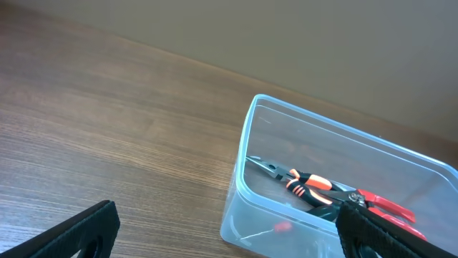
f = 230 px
Operator: Would the gripper still be short of the screwdriver seen at 283,226 after advancing 200mm in the direction it points?
Robot: No.
Operator: How far from the tips of my gripper is the container seen at 291,136? Measure in millimetres.
Robot: 267mm.
Operator: How far do I shift left or right to line up with the screwdriver seen at 283,226? Measure in millimetres.
Robot: 48mm to the right.
